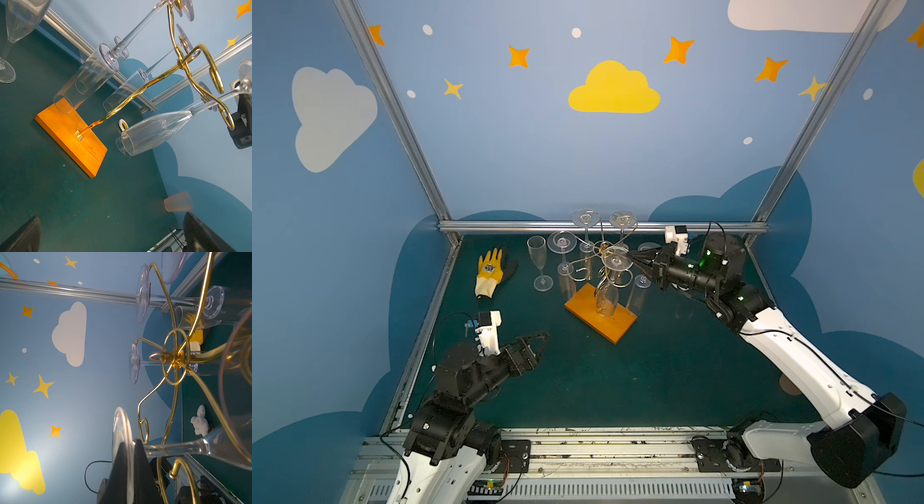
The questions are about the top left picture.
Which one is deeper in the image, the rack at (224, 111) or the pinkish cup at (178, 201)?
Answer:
the pinkish cup
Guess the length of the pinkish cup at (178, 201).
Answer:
~0.126 metres
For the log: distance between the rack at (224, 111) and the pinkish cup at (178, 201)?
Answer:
~0.568 metres
